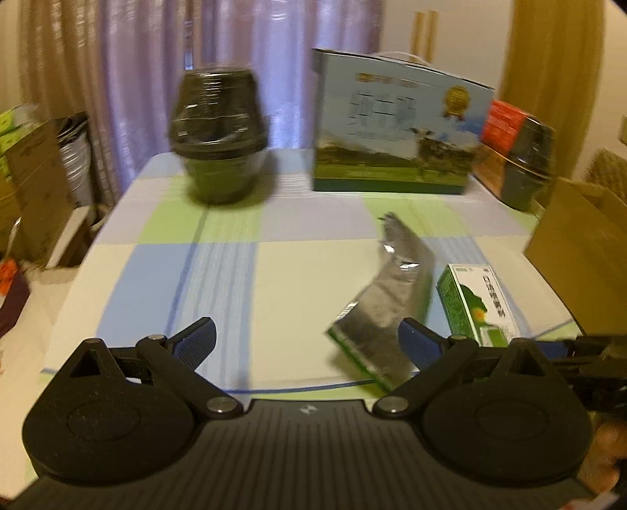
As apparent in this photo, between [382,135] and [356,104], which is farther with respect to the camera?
[382,135]

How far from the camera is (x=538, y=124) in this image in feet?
1.161

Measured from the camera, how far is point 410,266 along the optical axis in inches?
8.74

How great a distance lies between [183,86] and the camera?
0.903 ft

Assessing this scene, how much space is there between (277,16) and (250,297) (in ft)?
4.032

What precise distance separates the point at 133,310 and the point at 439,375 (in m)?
0.257

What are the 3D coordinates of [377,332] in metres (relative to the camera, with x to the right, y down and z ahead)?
(0.048, 0.056, 0.193)

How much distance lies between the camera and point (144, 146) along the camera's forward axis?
1.158 metres

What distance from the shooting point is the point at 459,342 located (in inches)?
3.56

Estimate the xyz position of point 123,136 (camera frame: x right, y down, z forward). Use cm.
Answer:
(-85.8, -52.8, 109.1)

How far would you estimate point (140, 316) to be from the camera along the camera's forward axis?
0.230 meters

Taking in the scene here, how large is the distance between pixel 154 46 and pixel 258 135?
1.088m

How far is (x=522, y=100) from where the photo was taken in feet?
1.684

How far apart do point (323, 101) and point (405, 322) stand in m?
0.300

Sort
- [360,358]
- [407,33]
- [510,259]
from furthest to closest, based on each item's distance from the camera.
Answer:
1. [407,33]
2. [510,259]
3. [360,358]

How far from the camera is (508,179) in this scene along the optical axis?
43.0 centimetres

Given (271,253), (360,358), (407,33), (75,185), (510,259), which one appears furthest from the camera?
(75,185)

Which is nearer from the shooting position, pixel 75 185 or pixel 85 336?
pixel 85 336

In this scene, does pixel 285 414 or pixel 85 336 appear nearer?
pixel 285 414

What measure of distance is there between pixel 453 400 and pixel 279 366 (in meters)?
0.175

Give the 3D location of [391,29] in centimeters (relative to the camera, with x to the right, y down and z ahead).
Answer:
(33.7, -89.8, 91.3)

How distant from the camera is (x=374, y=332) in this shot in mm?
191

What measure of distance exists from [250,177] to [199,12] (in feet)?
3.458
